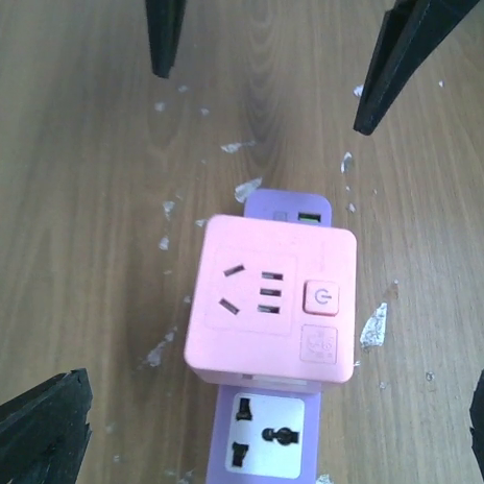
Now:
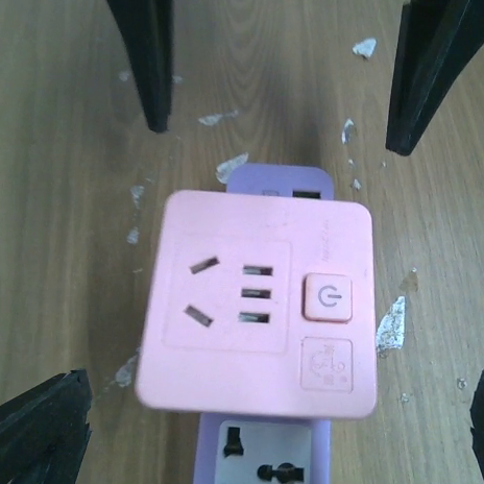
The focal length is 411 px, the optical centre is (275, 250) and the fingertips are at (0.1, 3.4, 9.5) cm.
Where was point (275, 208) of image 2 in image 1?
[286, 230]
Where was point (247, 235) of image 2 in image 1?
[265, 249]
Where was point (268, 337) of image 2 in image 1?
[278, 323]
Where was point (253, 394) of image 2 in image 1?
[266, 362]
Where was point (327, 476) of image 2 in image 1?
[316, 439]
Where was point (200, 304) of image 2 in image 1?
[230, 298]
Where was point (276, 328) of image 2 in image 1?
[284, 317]
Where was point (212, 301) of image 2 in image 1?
[239, 297]
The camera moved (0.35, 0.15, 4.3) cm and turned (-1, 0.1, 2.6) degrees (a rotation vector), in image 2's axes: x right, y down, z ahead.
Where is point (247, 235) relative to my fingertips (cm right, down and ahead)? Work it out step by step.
Same point in image 1: (265, 249)
Lens distortion: small
With the camera's turn undone = (265, 249) rotated by (1, -0.1, -2.6) degrees = (264, 242)
Disparity in x = 264 - 247 = 17 px
Pixels from centre = 264 - 275 = -11 px
Depth = (focal length * move right - pixels from centre * move ahead) / disparity = (411 * 0.35 - (-11) * 4.3) / 17 = (143.85 - (-47.3)) / 17 = 191.15 / 17 = 11.2 cm
Right of the camera = (x - centre x) * depth / focal length = (247 - 275) * 11.2 / 411 = -0.8 cm
Down from the camera = (y - centre y) * depth / focal length = (235 - 250) * 11.2 / 411 = -0.4 cm
Offset = (right, down, depth) - fingertips = (-0.8, -0.4, 11.2) - (0.1, 3.4, 9.5) = (-0.9, -3.8, 1.7) cm
Between the fingers? no
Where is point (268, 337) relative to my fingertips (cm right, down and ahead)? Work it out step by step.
Same point in image 1: (278, 323)
Lens distortion: small
With the camera's turn undone = (278, 323) rotated by (1, -0.1, -2.6) degrees = (280, 315)
Disparity in y = 315 - 337 = -22 px
Pixels from centre = 315 - 250 = 65 px
Depth = (focal length * move down - pixels from centre * move ahead) / disparity = (411 * 0.15 - 65 * 4.3) / (-22) = (61.65 - 279.5) / (-22) = -217.85 / (-22) = 9.9 cm
Right of the camera = (x - centre x) * depth / focal length = (268 - 275) * 9.9 / 411 = -0.2 cm
Down from the camera = (y - centre y) * depth / focal length = (337 - 250) * 9.9 / 411 = 2.1 cm
Offset = (right, down, depth) - fingertips = (-0.2, 2.1, 9.9) - (0.1, 3.4, 9.5) = (-0.3, -1.3, 0.4) cm
Between the fingers? maybe
